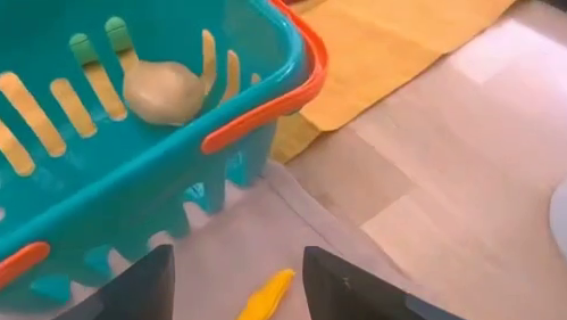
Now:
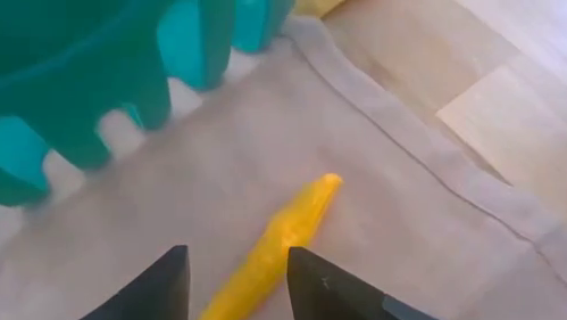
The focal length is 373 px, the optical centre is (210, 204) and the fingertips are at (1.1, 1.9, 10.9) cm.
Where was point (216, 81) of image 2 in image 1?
[219, 208]
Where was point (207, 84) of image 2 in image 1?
[213, 210]
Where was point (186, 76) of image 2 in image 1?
[200, 202]
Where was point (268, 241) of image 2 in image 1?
[248, 312]
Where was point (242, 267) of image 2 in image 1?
out of view
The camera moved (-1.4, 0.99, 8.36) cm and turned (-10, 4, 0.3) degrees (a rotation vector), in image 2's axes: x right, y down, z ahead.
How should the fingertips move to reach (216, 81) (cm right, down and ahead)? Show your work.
Same point in image 1: (219, 208)
Lens distortion: small
With the camera's turn undone = (219, 208) rotated by (10, -4, -0.3) degrees = (193, 142)
Shift in y = 142 − 81 = 61 px
Pixels from centre = 142 − 204 = -62 px
Depth = (focal length × move down − pixels from centre × move ahead) / shift = (373 × 0.99 − (-62) × 8.36) / 61 = (369.27 − (-518.32)) / 61 = 887.59 / 61 = 14.6 cm
Right of the camera = (x − centre x) × depth / focal length = (216 − 210) × 14.6 / 373 = 0.2 cm
Down from the camera = (y − centre y) × depth / focal length = (81 − 204) × 14.6 / 373 = -4.8 cm
From the fingertips = (right, down, depth) − fingertips = (0.2, -4.8, 14.6) − (1.1, 1.9, 10.9) = (-0.9, -6.7, 3.7) cm
Between the fingers? no
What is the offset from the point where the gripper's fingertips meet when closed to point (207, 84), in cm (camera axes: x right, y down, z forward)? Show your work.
Same point in image 1: (213, 210)
Lens distortion: small
With the camera's turn undone = (213, 210) rotated by (10, -4, -0.3) degrees = (187, 144)
Shift in y = 144 − 84 = 60 px
Pixels from centre = 144 − 204 = -60 px
Depth = (focal length × move down − pixels from centre × move ahead) / shift = (373 × 0.99 − (-60) × 8.36) / 60 = (369.27 − (-501.6)) / 60 = 870.87 / 60 = 14.5 cm
Right of the camera = (x − centre x) × depth / focal length = (207 − 210) × 14.5 / 373 = -0.1 cm
Down from the camera = (y − centre y) × depth / focal length = (84 − 204) × 14.5 / 373 = -4.7 cm
From the fingertips = (right, down, depth) − fingertips = (-0.1, -4.7, 14.5) − (1.1, 1.9, 10.9) = (-1.2, -6.6, 3.6) cm
Between the fingers? no
